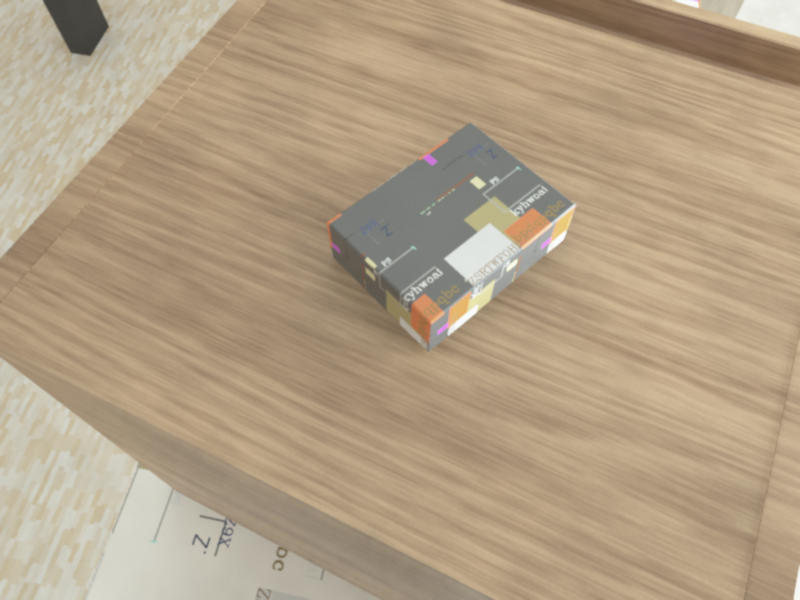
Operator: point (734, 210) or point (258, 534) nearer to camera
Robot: Point (734, 210)
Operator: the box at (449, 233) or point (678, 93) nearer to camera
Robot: The box at (449, 233)
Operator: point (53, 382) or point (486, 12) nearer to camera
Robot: Point (53, 382)
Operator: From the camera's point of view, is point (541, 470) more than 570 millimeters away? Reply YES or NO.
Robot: NO
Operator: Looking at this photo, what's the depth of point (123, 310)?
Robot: Roughly 306 millimeters
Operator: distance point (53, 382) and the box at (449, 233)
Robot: Roughly 204 millimeters
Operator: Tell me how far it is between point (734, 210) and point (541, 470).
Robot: Roughly 174 millimeters
